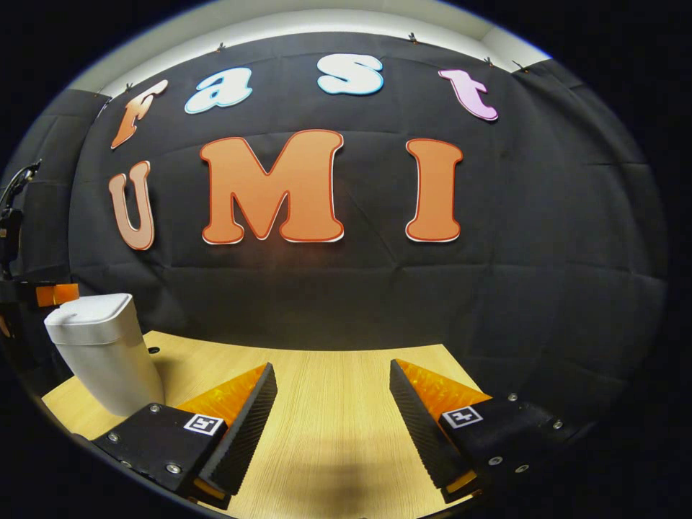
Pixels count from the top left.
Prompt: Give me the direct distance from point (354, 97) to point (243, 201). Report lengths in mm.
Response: 406 mm

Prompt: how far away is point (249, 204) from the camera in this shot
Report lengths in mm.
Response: 488 mm

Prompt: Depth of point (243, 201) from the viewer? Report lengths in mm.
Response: 486 mm

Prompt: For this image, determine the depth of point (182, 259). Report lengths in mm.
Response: 515 mm

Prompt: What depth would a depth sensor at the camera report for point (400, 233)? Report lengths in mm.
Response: 524 mm

